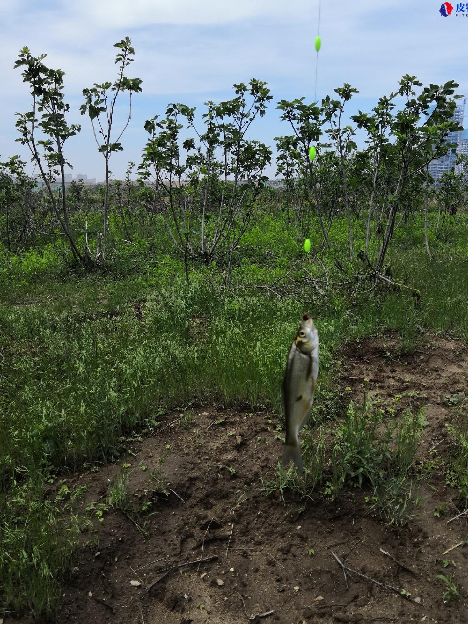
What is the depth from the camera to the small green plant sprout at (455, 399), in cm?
405.5
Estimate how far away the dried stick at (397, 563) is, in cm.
256.0
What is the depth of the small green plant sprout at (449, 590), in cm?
236.3
